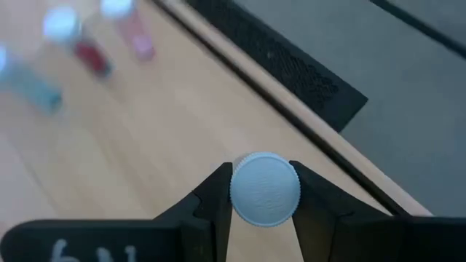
Find the pink bottle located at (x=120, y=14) in the camera frame (x right, y down, z forward) and report its coordinates in centimeters.
Answer:
(-9.6, -9.7, 19.3)
